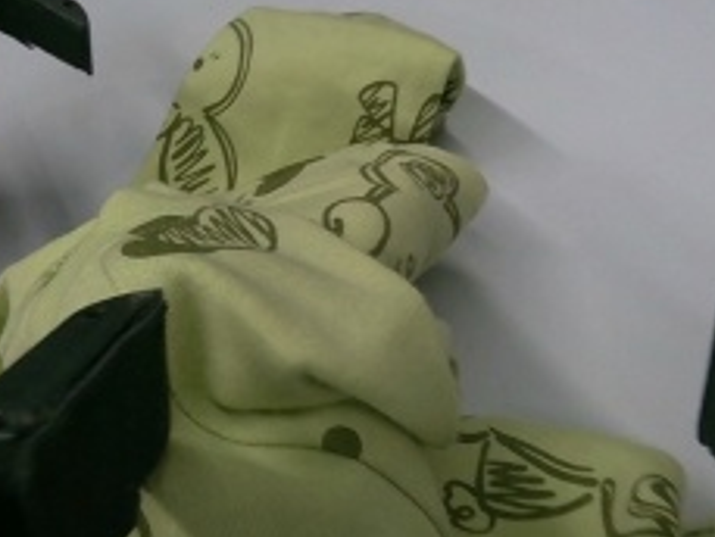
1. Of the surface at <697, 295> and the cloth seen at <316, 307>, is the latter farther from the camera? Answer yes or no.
No
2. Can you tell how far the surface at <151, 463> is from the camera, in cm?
Approximately 8.3 cm
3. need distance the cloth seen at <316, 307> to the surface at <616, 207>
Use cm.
Approximately 15.4 cm
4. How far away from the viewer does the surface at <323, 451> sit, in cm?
Approximately 11.0 cm
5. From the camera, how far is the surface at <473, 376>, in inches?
Approximately 8.1 in
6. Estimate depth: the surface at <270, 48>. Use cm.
Approximately 24.9 cm
